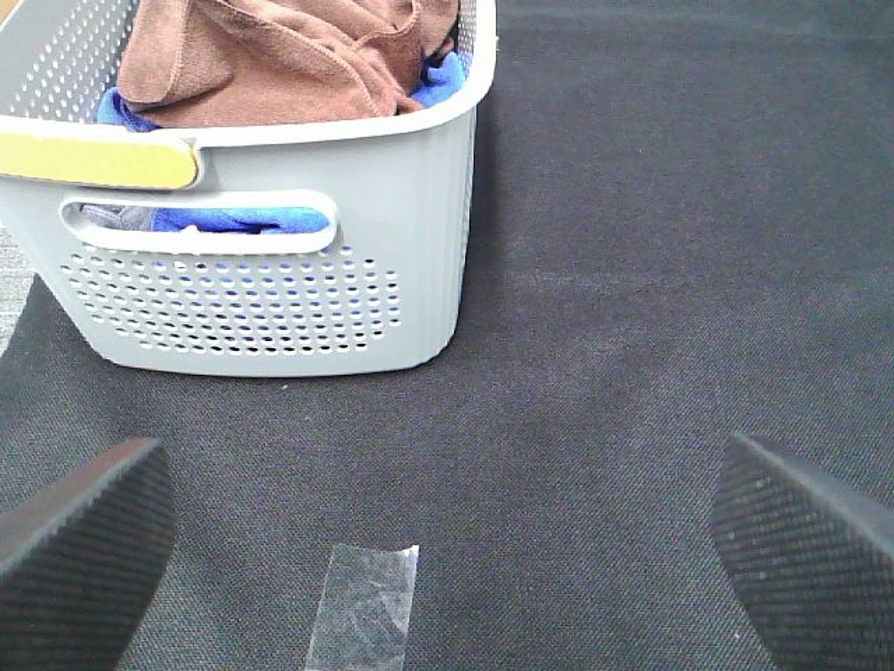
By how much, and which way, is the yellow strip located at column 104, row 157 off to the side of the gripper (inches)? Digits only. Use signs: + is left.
+5.2
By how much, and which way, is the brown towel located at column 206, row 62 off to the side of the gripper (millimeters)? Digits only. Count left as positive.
+154
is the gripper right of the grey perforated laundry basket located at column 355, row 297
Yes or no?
Yes
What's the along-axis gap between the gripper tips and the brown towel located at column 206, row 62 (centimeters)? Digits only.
39.2
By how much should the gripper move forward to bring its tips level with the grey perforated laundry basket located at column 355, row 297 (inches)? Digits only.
9.4
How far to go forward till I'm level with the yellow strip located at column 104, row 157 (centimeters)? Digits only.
18.0
